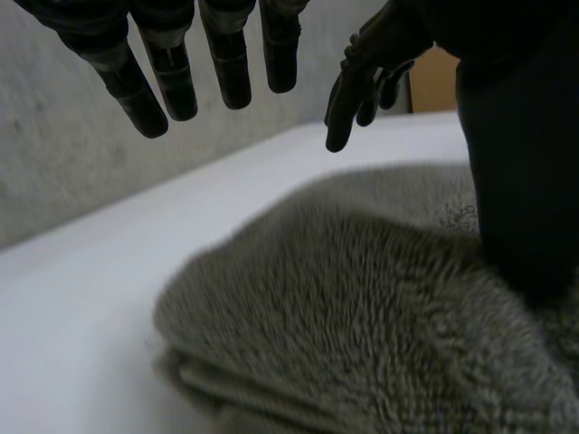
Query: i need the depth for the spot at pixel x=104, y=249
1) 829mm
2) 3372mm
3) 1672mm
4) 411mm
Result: 4)
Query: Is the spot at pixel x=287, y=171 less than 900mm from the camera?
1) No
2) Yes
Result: 2)
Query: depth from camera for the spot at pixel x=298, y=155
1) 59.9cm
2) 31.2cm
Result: 1)
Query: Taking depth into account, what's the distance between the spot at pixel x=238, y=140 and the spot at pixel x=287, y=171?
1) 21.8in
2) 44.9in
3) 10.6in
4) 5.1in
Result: 3)
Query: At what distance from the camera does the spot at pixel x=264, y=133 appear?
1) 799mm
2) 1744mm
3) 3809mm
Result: 1)
